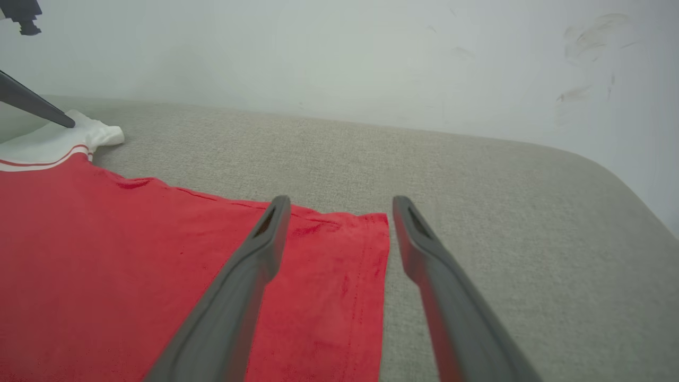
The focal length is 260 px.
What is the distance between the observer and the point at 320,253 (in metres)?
0.18

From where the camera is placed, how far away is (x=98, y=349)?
0.14 meters

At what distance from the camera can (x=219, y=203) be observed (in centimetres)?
21.6

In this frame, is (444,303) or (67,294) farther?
(67,294)

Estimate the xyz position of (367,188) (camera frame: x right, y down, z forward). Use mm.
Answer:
(28, 1, 242)

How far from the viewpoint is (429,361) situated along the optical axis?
14.2 centimetres

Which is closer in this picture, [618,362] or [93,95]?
[618,362]

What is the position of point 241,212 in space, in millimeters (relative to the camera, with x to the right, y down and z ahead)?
(-77, 20, 209)

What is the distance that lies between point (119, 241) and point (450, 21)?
494 mm

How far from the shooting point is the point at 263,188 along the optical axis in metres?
0.23

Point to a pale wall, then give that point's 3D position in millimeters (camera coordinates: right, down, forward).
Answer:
(339, 52), at (4, -235, 452)

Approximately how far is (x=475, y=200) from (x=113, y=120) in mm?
449

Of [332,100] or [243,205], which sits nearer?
[243,205]

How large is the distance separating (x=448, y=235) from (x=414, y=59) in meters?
0.35

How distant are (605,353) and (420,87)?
42.6 cm

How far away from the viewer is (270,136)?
31.2 centimetres

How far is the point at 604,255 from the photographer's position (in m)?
0.20

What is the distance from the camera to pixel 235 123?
33.8 cm
